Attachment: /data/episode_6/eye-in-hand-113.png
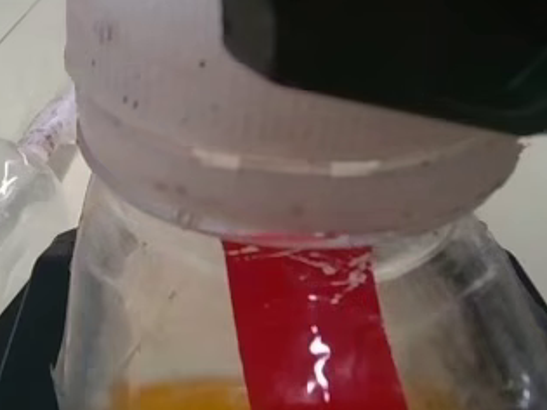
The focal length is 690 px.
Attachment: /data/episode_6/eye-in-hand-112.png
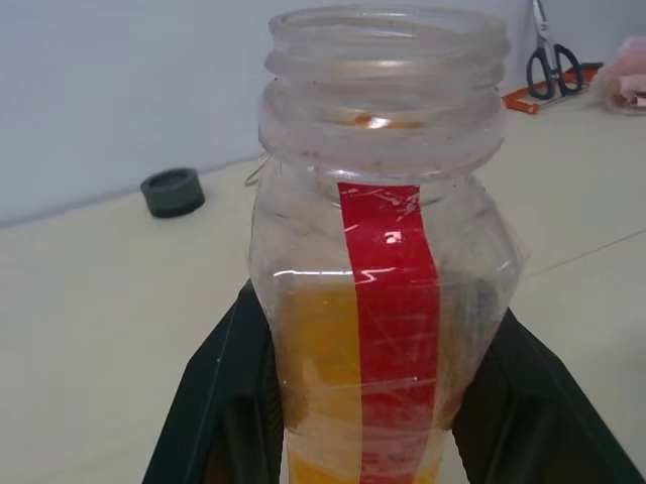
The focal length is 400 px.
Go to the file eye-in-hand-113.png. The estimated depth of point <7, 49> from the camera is 48 centimeters.
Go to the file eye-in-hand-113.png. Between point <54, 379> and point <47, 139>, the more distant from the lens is point <47, 139>.
